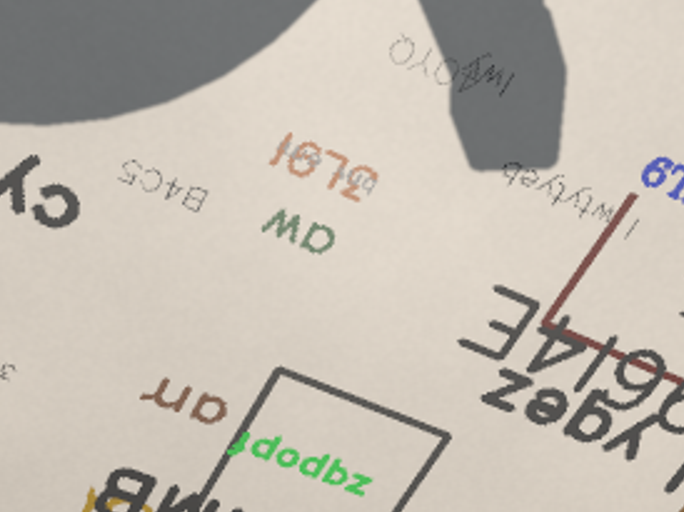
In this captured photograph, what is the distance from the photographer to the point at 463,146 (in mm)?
129

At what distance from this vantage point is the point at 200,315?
0.449ft

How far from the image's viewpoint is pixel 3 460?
144mm

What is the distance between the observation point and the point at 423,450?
0.483 feet

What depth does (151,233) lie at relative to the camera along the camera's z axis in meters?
0.131

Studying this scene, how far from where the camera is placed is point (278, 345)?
13.9cm
